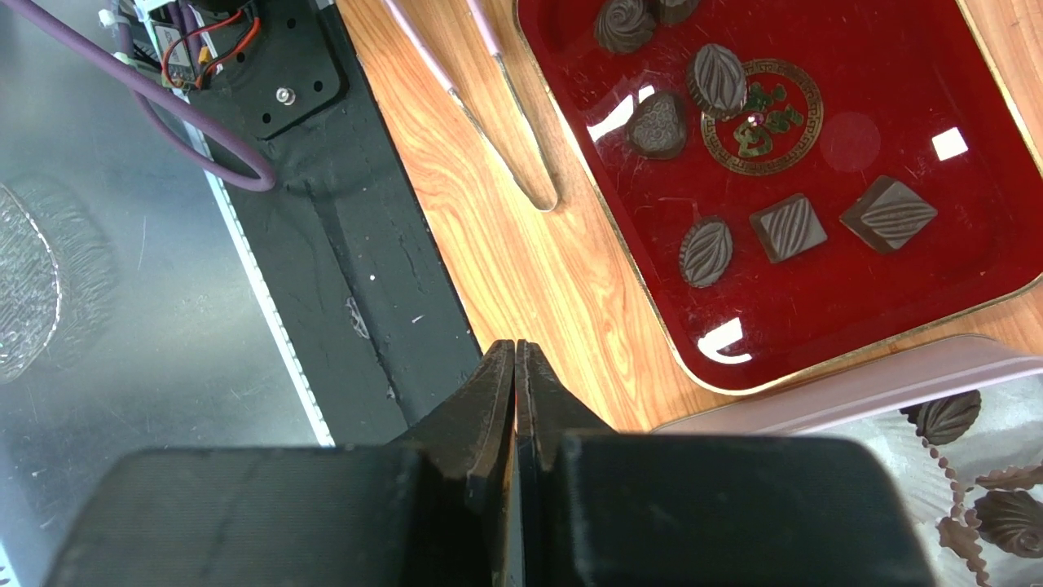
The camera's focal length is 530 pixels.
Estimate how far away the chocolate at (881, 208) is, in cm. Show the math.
Real span ~ 2.8 cm
Edge pixels: (865, 193), (912, 237)
Span in pixels = sqrt((912 - 865)**2 + (237 - 193)**2) = 64 px
Depth = focal length * real span / span in pixels = 530 * 2.8 / 64 = 23.2 cm
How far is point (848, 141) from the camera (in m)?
0.246
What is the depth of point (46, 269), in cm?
38.6
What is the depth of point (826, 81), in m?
0.246
